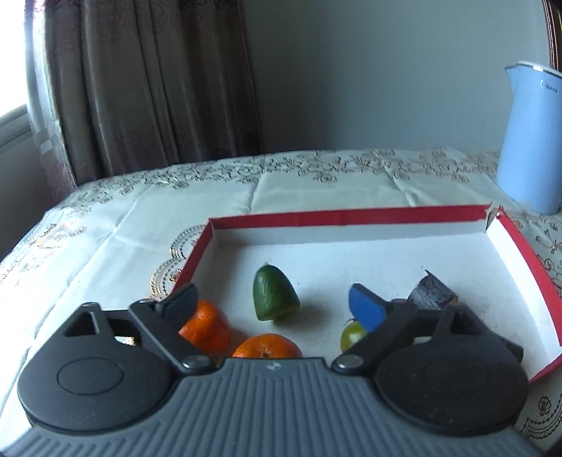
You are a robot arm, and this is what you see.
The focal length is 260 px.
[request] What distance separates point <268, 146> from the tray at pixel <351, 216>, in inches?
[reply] It comes to 41.7 inches.
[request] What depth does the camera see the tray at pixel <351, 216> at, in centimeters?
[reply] Somewhere near 24.2 centimeters.
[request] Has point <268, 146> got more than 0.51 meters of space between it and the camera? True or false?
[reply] True
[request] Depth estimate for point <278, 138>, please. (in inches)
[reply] The camera is 46.5 inches from point <278, 138>.
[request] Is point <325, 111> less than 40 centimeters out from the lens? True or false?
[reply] False
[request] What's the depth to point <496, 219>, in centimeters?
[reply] Roughly 21.1 centimeters from the viewpoint.
